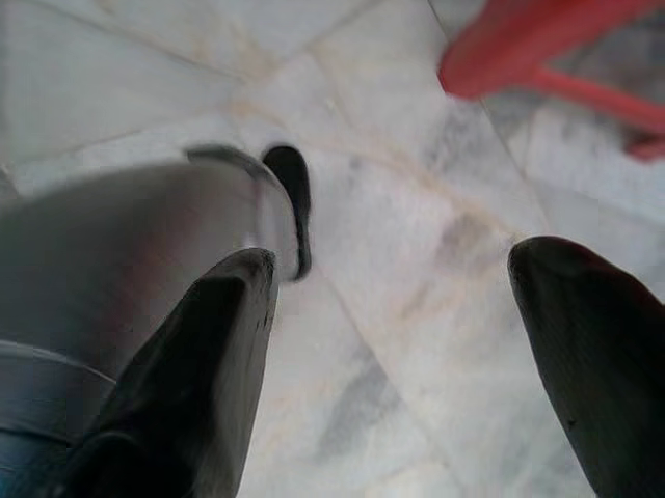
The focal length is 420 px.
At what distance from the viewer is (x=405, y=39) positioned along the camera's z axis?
22.13 inches

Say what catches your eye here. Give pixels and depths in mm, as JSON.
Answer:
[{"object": "red stool", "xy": [540, 40], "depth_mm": 365}]

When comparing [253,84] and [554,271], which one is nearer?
[554,271]

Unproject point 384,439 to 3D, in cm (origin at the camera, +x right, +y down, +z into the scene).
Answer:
(8.4, 30.8, 66.5)

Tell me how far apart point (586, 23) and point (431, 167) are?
291mm

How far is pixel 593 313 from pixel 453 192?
1.827 ft

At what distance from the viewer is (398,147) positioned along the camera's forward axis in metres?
0.589

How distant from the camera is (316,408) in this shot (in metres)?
0.654

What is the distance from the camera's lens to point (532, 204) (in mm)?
607

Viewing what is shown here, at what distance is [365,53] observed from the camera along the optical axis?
564 mm

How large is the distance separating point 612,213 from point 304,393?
0.530 metres

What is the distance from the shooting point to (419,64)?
0.569m

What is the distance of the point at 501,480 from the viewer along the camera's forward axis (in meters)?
0.687

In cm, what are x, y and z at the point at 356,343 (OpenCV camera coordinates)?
(3.8, 15.0, 63.7)

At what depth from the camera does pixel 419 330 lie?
0.636 m

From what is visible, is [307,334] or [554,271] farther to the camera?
[307,334]

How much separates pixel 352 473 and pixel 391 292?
0.309 metres
